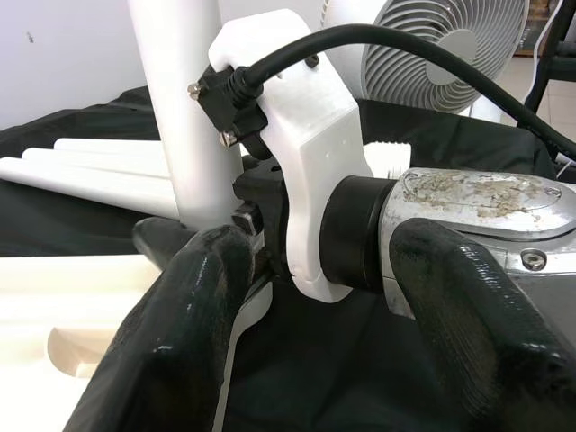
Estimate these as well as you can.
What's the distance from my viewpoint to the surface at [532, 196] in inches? 4.4
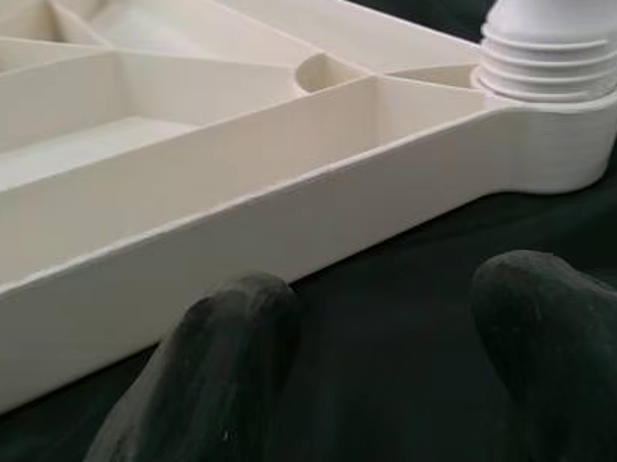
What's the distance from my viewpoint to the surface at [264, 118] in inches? 8.0
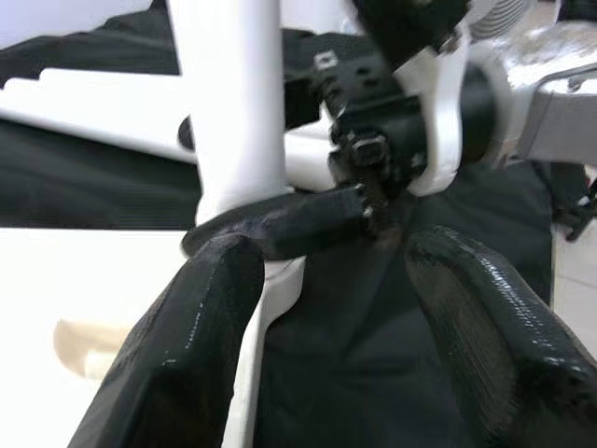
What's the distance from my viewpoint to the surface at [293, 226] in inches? 5.4
